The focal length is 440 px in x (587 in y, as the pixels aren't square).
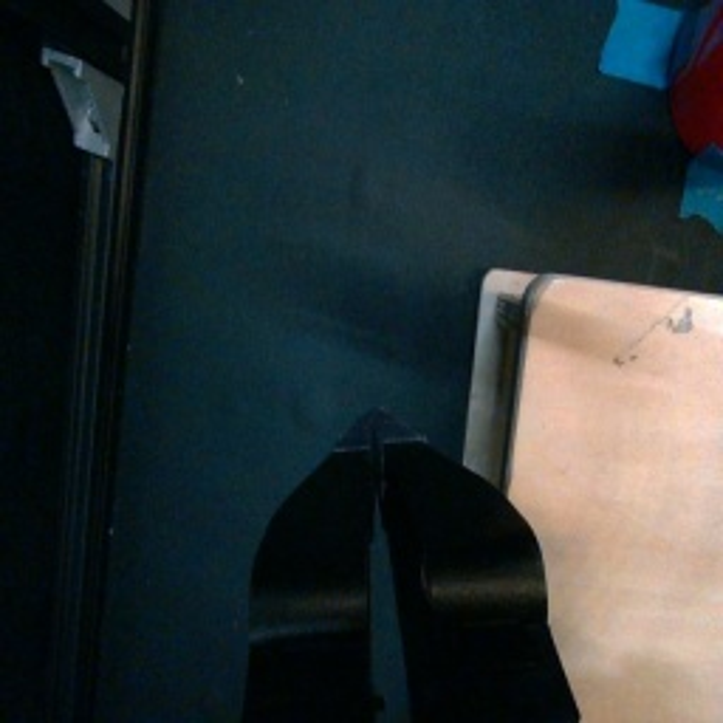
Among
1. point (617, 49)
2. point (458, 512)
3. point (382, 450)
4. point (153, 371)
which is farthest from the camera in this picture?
point (153, 371)

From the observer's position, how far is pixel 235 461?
287 millimetres

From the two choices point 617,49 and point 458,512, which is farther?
point 617,49

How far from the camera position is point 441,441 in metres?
0.267

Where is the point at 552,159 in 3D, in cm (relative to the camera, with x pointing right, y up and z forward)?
(10.2, 8.5, 23.8)

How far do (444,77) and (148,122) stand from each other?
6.97 inches

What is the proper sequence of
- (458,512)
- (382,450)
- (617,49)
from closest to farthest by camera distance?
(458,512) < (382,450) < (617,49)

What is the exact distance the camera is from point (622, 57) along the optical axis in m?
0.228

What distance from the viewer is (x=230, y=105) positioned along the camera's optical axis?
0.845 ft

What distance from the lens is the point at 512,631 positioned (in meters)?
0.071

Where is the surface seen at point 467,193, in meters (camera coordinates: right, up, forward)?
(0.057, 0.073, 0.246)

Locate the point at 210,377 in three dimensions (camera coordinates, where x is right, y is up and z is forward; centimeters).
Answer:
(-9.8, -0.4, 28.1)

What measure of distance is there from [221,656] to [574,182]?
0.320 meters

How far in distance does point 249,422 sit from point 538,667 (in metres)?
0.237

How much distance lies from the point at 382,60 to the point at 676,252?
0.583 feet

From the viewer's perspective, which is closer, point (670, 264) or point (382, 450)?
point (382, 450)

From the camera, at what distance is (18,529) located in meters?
0.269

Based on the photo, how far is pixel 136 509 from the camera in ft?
0.987

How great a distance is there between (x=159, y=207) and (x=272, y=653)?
0.255 meters

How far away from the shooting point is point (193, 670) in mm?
312

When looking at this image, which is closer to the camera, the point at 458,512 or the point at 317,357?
the point at 458,512

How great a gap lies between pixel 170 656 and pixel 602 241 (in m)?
0.347

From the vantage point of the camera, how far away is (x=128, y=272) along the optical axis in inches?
10.79
